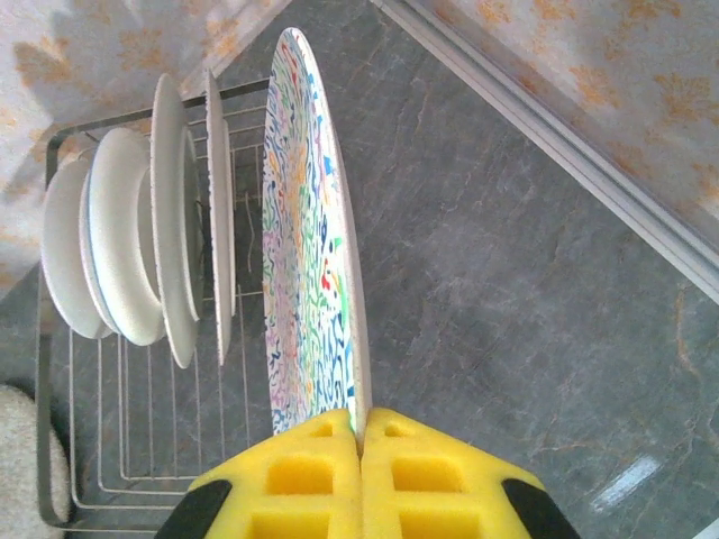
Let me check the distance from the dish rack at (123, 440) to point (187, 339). 27.8 cm
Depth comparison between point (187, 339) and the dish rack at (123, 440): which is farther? the dish rack at (123, 440)
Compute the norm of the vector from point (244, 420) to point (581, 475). 34.8 cm
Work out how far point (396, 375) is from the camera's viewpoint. 45.9 cm
